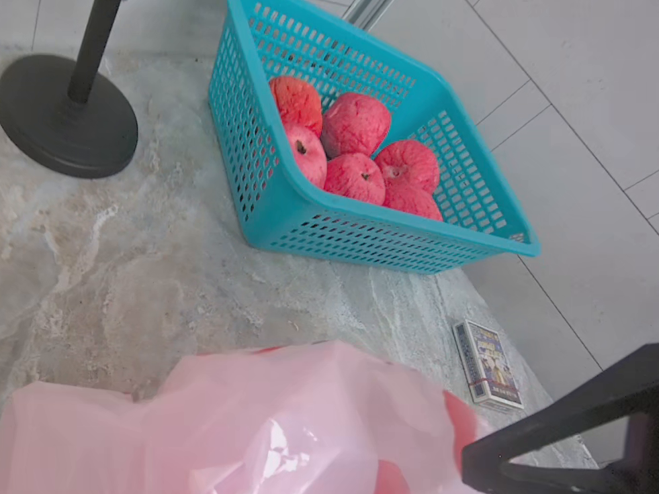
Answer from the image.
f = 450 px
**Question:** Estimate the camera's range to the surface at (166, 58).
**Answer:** 18.0 inches.

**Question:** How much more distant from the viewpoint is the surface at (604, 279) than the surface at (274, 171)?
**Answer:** 11.3 inches.

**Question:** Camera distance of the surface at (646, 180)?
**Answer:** 23.7 inches.

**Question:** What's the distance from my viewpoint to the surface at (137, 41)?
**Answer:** 17.3 inches.

